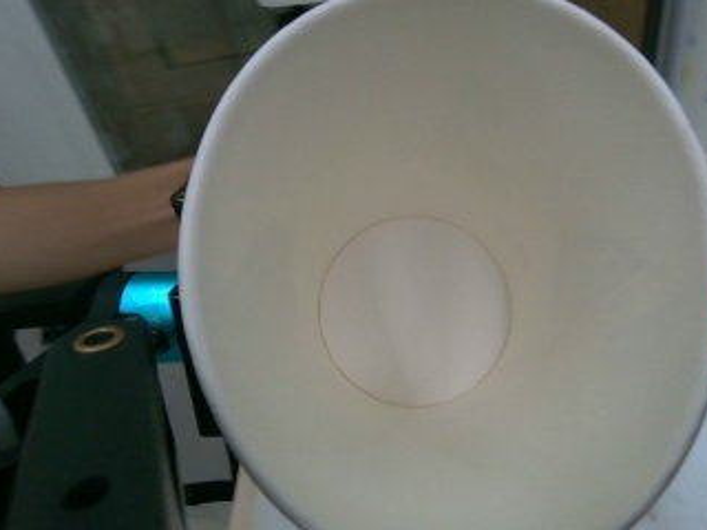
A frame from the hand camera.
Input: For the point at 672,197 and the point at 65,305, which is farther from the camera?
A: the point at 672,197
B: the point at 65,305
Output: B
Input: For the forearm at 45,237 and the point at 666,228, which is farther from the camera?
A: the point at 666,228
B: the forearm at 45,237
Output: B
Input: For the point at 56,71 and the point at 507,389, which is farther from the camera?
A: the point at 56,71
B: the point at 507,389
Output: A
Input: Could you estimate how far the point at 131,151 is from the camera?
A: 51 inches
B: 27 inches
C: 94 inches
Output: C
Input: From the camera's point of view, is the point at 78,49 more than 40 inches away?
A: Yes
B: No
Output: A
